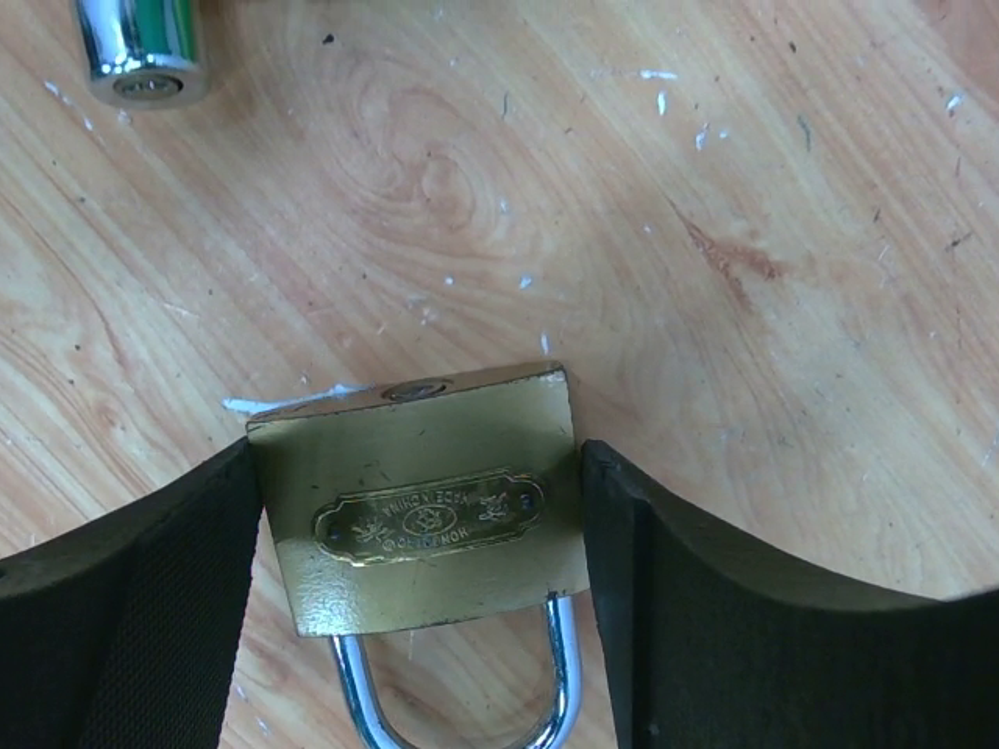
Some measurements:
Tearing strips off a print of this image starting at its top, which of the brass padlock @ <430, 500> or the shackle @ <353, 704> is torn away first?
the brass padlock
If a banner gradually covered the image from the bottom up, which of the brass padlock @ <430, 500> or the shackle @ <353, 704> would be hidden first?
the shackle
